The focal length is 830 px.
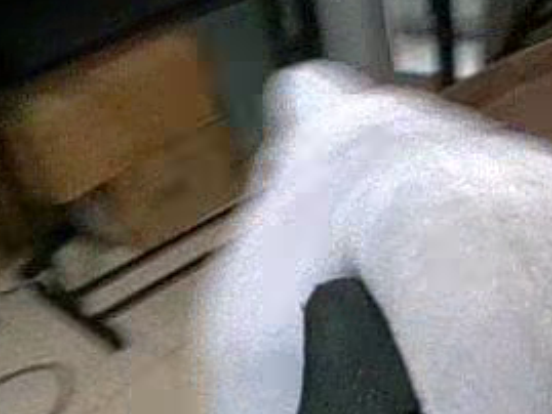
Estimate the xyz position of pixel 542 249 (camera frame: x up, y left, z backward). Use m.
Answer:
(-0.004, -0.022, -0.068)

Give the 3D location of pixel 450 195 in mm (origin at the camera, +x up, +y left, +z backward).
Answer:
(1, -15, -72)

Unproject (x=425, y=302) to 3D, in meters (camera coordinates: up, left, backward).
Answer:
(-0.008, -0.012, -0.065)

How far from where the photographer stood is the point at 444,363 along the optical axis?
2.41 inches

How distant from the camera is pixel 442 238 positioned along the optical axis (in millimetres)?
69

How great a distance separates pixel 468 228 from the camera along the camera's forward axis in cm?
6.9

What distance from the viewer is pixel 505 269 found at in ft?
0.21

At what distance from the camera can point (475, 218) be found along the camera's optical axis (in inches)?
2.73

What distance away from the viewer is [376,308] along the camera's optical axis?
0.07m

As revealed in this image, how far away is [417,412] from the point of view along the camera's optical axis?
0.198 feet

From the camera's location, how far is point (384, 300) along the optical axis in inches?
2.73

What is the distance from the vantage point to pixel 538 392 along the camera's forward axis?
5.9 cm
